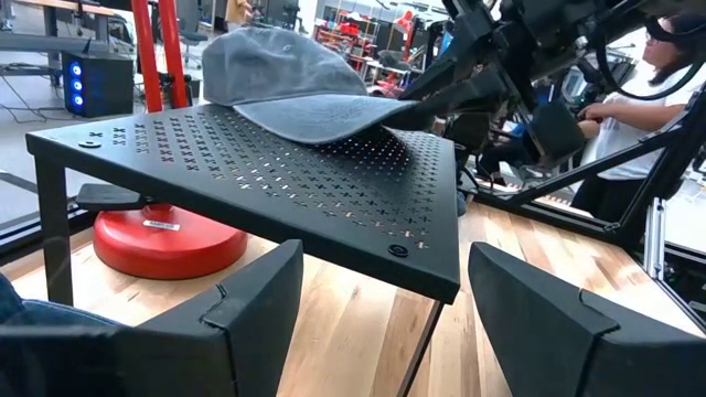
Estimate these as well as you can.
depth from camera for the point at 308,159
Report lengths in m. It's 0.239 m away.
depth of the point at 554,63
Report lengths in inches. Estimated at 10.5 in.
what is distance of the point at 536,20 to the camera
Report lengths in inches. The camera is 9.9 in from the point at 536,20.
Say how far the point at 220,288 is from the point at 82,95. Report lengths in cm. Roughly 319.1 cm.
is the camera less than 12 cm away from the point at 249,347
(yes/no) Yes
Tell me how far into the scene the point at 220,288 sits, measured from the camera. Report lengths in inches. Its depth is about 2.9 in.
